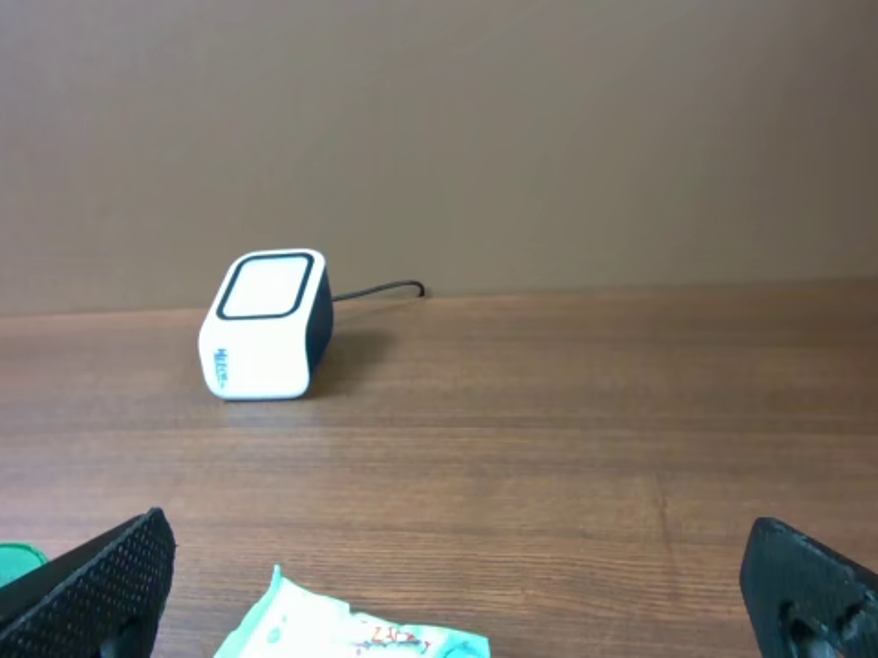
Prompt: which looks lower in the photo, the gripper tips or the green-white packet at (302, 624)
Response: the green-white packet at (302, 624)

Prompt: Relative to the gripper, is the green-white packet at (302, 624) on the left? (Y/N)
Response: Y

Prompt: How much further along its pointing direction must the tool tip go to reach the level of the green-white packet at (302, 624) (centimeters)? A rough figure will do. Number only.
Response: 11

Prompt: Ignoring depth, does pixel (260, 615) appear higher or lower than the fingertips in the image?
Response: lower

